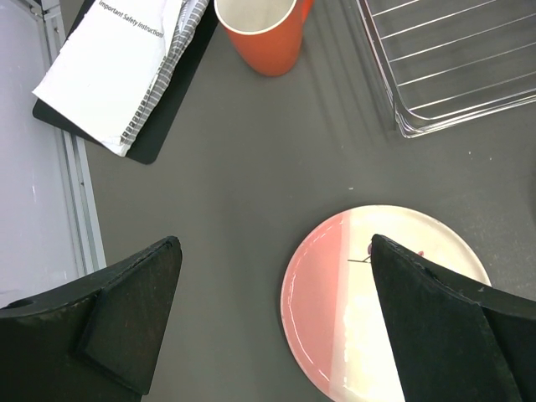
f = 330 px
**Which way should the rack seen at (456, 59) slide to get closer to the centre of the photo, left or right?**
left

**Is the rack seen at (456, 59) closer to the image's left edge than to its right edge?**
no

